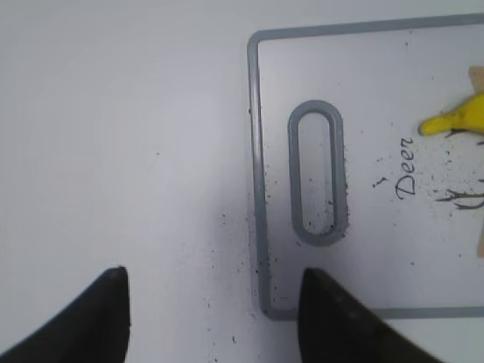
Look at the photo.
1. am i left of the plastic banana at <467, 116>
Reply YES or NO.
YES.
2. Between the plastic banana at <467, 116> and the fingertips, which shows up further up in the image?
The plastic banana at <467, 116>.
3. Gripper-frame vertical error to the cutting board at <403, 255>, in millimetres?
Down 87 mm.
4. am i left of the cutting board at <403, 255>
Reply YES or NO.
YES.
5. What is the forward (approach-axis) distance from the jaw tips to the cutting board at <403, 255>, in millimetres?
180 mm.
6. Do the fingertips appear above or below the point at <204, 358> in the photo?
Above.
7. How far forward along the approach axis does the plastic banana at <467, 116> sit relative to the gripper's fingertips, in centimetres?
19.1 cm.
